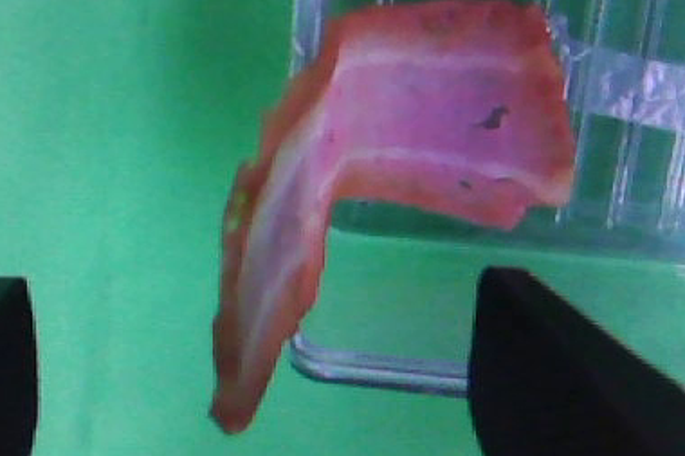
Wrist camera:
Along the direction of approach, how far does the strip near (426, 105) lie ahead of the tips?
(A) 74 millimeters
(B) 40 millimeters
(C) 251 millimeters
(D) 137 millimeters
(A)
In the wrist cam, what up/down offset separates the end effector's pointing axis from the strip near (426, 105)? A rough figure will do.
up by 5 millimeters
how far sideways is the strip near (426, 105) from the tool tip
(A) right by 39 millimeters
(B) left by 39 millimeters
(A)
